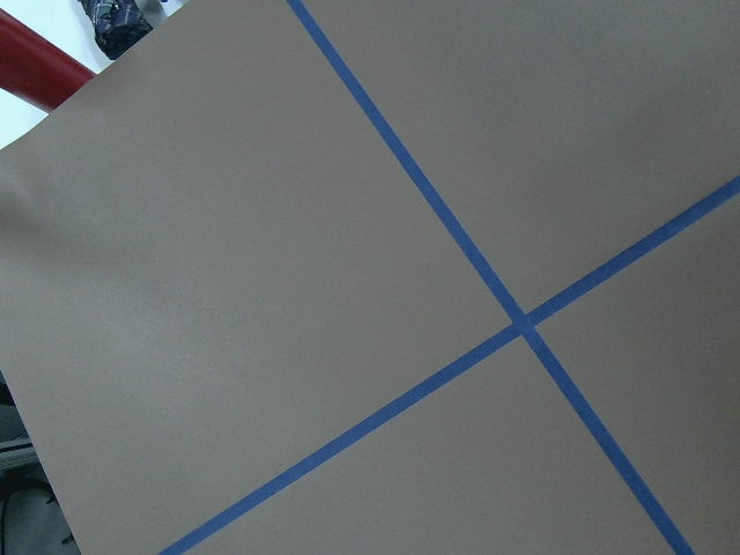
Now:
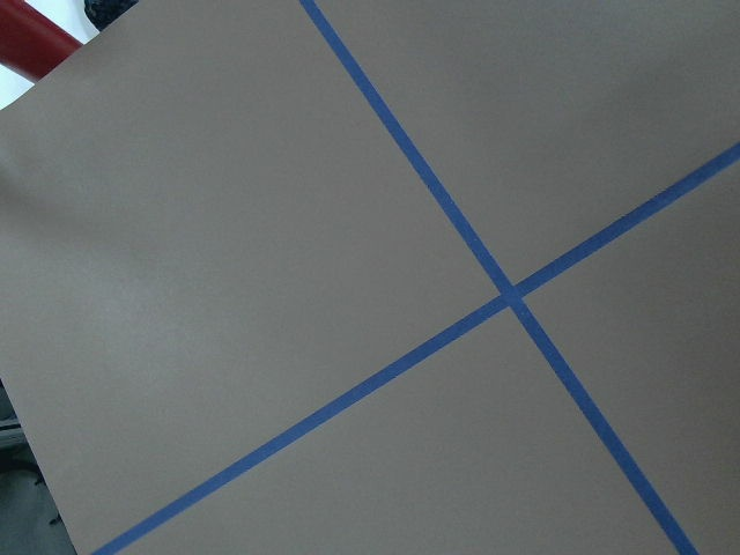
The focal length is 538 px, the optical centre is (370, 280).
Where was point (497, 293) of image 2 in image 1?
[510, 321]
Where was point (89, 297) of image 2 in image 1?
[104, 327]
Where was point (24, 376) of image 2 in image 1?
[41, 405]
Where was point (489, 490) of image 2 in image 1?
[505, 519]
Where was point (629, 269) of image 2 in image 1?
[641, 297]
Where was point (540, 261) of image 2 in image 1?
[552, 290]
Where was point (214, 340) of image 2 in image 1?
[228, 369]
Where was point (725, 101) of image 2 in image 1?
[734, 128]
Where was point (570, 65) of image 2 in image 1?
[578, 93]
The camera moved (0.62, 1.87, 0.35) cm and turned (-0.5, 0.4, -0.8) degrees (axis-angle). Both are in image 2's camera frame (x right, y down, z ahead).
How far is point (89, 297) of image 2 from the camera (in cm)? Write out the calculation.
Match in image 1: (104, 327)
Lens distortion: small
Without the rotation = (104, 327) rotated by (0.5, -0.4, 0.8) degrees = (99, 319)
Parallax in y = 319 − 297 = 22 px
Pixels from centre = 319 − 280 = 39 px
Depth = (focal length × move down − pixels from centre × move ahead) ÷ parallax = (538 × 1.87 − 39 × 0.35) ÷ 22 = (1006.06 − 13.65) ÷ 22 = 992.41 ÷ 22 = 45.1 cm
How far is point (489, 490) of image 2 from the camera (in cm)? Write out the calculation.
Match in image 1: (505, 519)
Lens distortion: small
Without the rotation = (505, 519) rotated by (0.5, -0.4, 0.8) degrees = (497, 515)
Parallax in y = 515 − 490 = 25 px
Pixels from centre = 515 − 280 = 235 px
Depth = (focal length × move down − pixels from centre × move ahead) ÷ parallax = (538 × 1.87 − 235 × 0.35) ÷ 25 = (1006.06 − 82.25) ÷ 25 = 923.81 ÷ 25 = 37.0 cm
